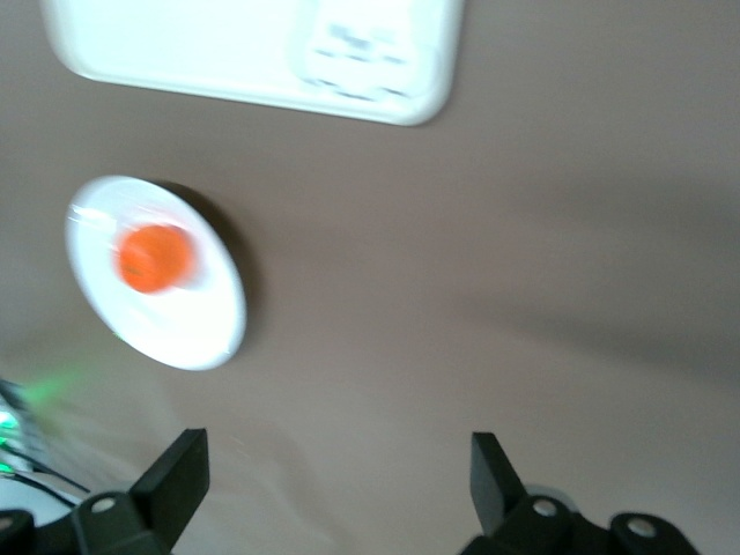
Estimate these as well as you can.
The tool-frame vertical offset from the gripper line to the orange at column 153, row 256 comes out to 0.051m up.
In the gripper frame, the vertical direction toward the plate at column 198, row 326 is down.
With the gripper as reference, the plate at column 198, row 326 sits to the left.
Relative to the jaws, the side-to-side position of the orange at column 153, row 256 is 0.200m to the left.
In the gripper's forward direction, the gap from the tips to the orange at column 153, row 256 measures 0.279m.
